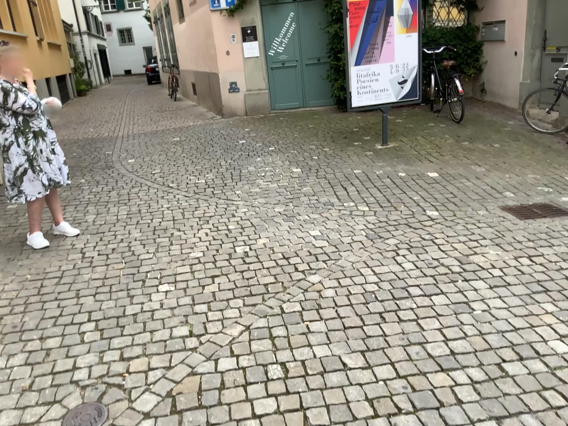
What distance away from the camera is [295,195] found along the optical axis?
16.0ft

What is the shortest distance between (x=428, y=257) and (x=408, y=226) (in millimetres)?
615

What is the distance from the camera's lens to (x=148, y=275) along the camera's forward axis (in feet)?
10.8

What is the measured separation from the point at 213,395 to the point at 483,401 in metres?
1.18

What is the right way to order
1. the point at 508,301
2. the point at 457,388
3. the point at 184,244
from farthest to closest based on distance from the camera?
the point at 184,244 > the point at 508,301 > the point at 457,388

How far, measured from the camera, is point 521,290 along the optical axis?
2865 millimetres

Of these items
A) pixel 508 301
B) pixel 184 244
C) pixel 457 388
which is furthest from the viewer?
pixel 184 244

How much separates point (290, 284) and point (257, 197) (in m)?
1.93

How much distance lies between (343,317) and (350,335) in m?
0.18

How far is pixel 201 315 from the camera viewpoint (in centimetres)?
278

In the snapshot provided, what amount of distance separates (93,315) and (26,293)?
65 centimetres

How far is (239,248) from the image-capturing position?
366cm

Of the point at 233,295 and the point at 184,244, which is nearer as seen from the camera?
the point at 233,295

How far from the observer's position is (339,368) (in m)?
2.26

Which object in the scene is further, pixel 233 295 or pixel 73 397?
pixel 233 295

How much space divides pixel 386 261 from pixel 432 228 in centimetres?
78

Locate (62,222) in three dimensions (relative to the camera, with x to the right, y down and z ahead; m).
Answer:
(-1.89, 0.08, 4.09)

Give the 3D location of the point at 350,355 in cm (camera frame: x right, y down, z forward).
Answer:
(36, 71, 236)

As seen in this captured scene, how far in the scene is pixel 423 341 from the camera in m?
2.43

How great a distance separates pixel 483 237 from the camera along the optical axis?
3.65m

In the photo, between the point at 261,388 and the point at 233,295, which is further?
the point at 233,295

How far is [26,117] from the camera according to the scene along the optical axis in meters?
3.58

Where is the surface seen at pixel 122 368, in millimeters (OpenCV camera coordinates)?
(-779, 770, 2332)
